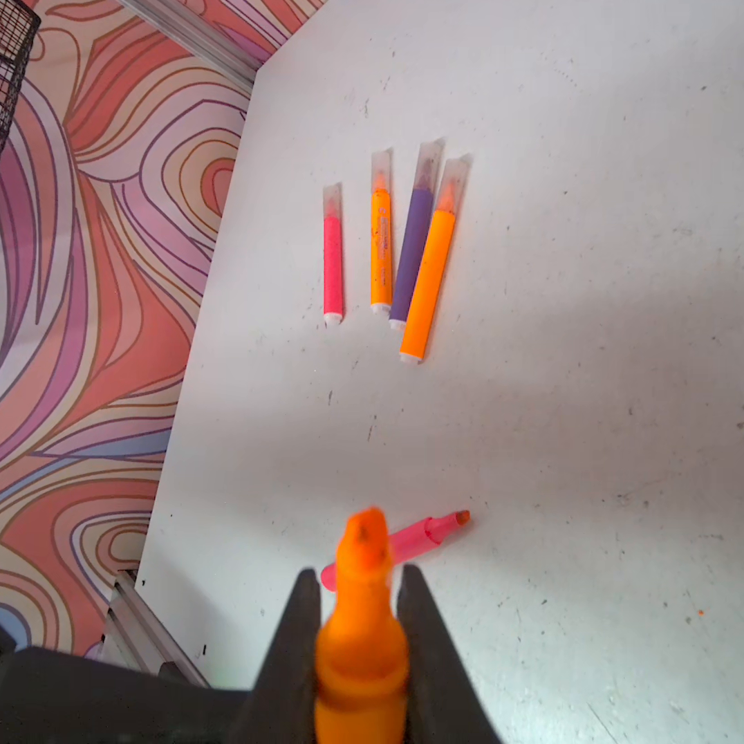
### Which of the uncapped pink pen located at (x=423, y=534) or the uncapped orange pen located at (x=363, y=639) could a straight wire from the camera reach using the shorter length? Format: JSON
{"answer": "the uncapped orange pen"}

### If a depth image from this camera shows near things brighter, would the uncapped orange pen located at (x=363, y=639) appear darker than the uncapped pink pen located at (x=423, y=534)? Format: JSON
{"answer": "no"}

